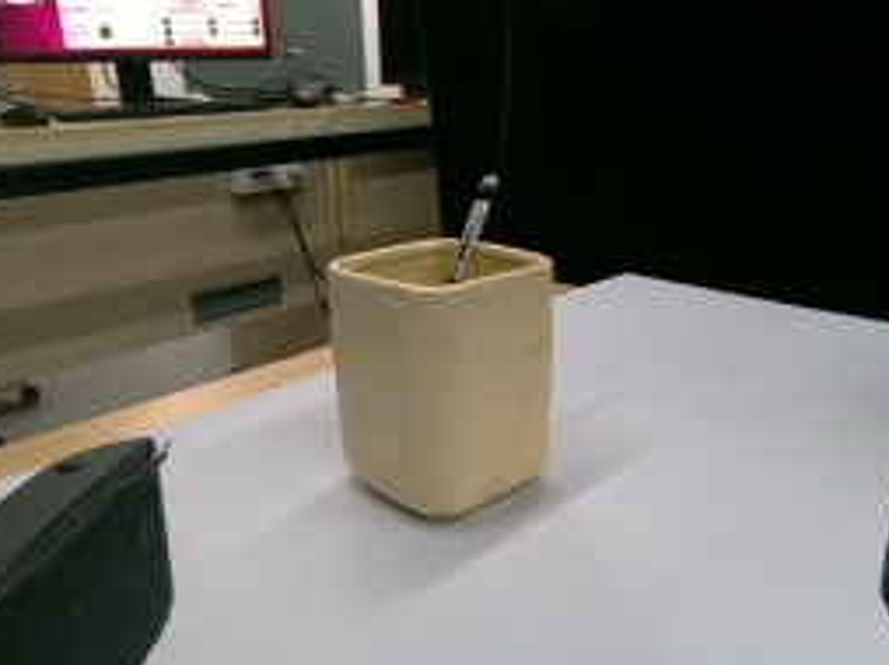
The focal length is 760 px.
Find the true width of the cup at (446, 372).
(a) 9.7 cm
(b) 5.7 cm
(a)

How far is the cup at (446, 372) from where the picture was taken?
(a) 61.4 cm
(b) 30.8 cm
(b)

